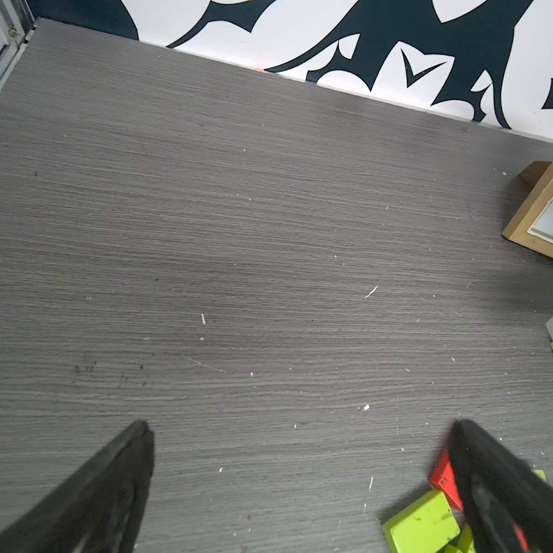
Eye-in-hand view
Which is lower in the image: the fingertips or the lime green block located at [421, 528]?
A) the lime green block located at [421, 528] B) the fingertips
A
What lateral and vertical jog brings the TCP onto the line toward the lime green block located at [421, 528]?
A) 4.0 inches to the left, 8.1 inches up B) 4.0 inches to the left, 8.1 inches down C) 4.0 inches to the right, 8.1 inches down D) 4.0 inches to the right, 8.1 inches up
C
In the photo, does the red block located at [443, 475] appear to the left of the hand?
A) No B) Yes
A
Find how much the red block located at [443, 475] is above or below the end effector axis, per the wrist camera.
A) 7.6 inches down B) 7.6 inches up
A
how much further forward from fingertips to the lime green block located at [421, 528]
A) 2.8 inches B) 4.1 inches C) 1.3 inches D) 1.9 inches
A
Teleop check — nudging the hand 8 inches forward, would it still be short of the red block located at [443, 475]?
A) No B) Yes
A
